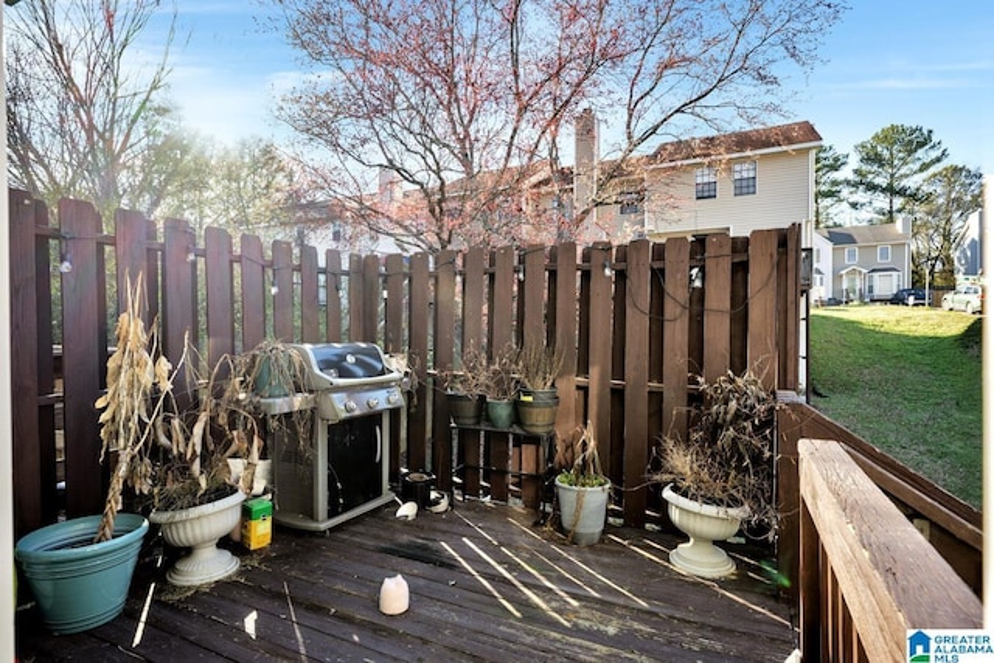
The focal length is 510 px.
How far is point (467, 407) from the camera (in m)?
3.666
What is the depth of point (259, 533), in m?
3.016
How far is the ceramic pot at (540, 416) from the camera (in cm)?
339.6
